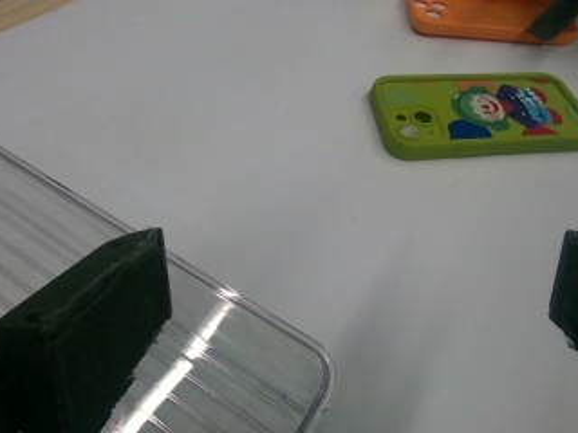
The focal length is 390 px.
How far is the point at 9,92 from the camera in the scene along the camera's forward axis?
28.5 cm

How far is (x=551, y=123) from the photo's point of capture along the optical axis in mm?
253

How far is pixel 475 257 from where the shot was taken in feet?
0.668

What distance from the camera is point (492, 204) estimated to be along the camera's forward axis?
0.225 m

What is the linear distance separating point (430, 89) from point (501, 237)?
0.404 ft

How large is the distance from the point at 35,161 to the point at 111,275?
0.220m

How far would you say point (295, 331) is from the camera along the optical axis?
0.595 feet

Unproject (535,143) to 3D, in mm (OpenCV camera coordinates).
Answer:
(163, -49, 244)

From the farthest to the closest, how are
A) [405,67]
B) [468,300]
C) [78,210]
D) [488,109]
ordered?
[405,67]
[488,109]
[78,210]
[468,300]

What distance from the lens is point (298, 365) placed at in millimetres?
172

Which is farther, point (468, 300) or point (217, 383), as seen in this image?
point (468, 300)

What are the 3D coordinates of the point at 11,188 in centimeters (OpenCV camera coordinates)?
(-15.6, -1.6, 23.4)

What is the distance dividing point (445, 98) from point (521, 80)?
6.9 cm

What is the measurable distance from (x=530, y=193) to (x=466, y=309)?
0.097 metres

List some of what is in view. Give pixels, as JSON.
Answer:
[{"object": "clear plastic tray", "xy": [188, 349]}]

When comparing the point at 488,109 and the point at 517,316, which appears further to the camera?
the point at 488,109

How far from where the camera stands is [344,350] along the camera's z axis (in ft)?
0.576

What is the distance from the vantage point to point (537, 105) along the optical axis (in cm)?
26.4
